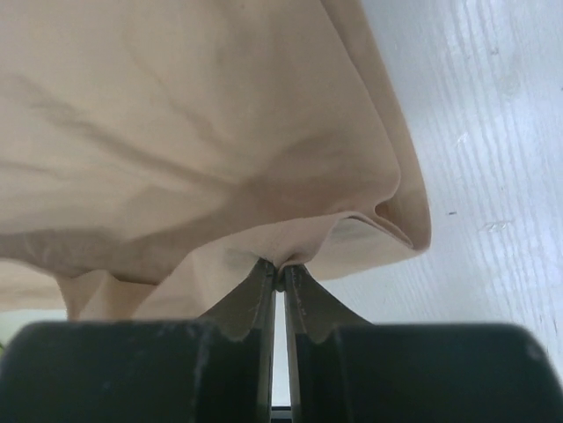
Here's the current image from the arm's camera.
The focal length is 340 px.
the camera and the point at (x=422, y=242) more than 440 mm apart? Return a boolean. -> false
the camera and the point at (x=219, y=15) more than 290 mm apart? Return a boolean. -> false
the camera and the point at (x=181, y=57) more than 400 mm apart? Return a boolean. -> false
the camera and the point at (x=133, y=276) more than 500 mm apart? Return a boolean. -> false
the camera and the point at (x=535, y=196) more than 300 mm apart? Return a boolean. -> false
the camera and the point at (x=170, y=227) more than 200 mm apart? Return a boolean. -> true
